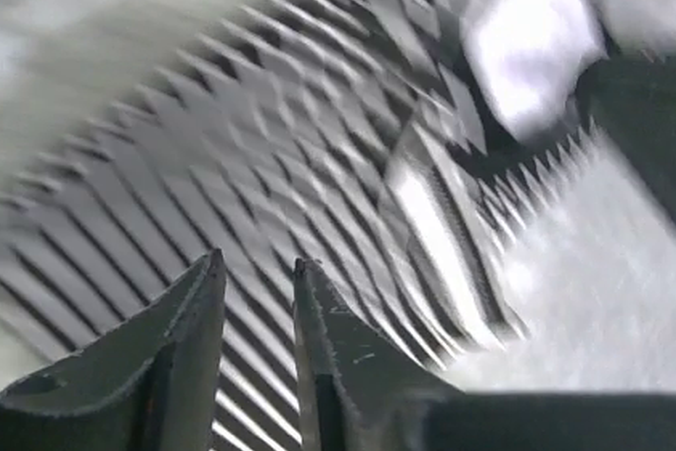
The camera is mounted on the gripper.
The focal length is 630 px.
How far does the hand have to reach forward to get level with the striped fabric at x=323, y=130? 11.0 cm
Lateral offset, tool tip to the striped fabric? right: 2.1 cm
